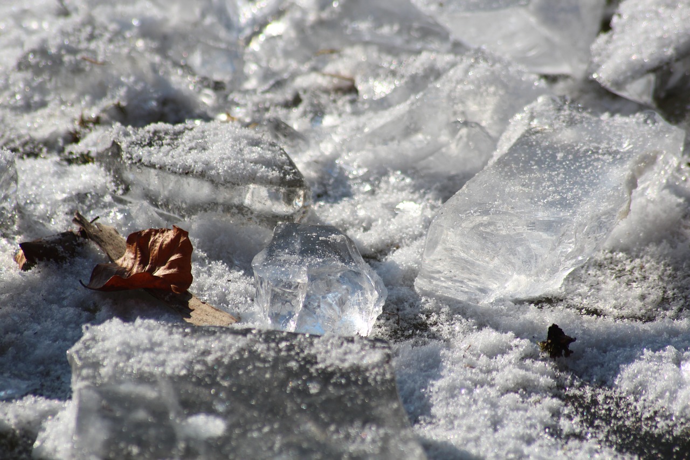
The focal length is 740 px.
**Question:** Has pixel column 67, row 296 got more than 13 centimeters of space between it and the camera?
**Answer:** Yes.

**Question:** Check which of the small ice piece @ column 544, row 201 and pixel column 94, row 93 is farther from the camera.
**Answer:** pixel column 94, row 93

**Question:** How far is pixel column 344, row 164 from where the picture was taken, in cm? Leave out the unit.
**Answer:** 36.9

**Question:** Give the depth of pixel column 200, row 288 relative to the camera. I need it in cm. Leave out the unit.
**Answer:** 28.6

**Question:** dist pixel column 94, row 93 to the small ice piece @ column 544, row 201, in cm? Leave out the unit.
**Answer:** 26.0

